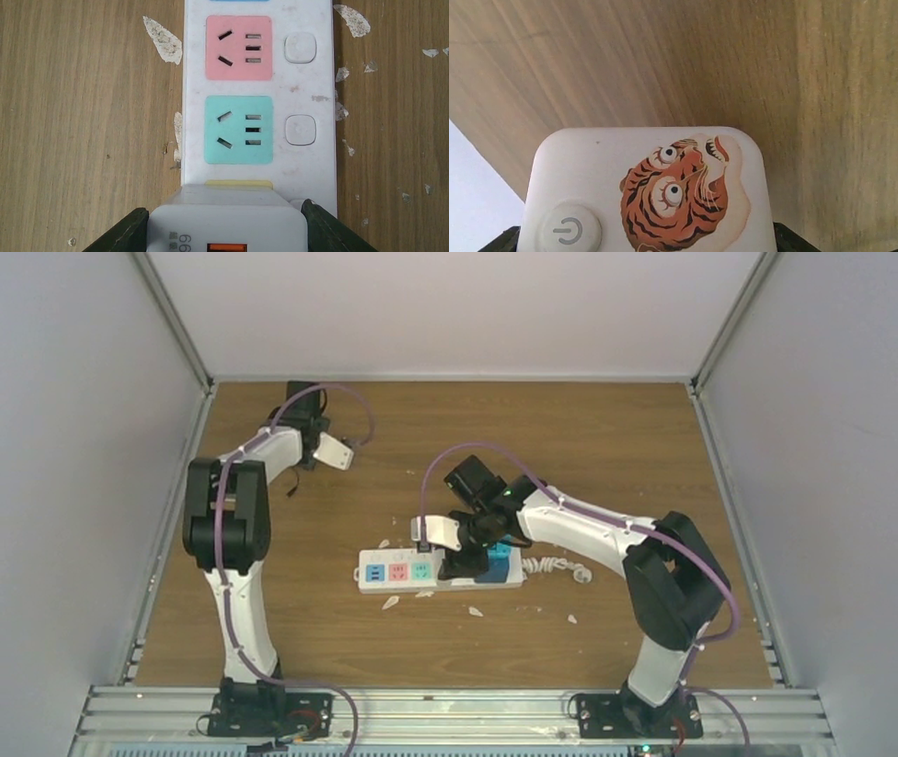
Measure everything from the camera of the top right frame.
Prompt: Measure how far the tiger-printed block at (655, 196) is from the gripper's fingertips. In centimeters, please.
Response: Something like 2.2 centimeters.

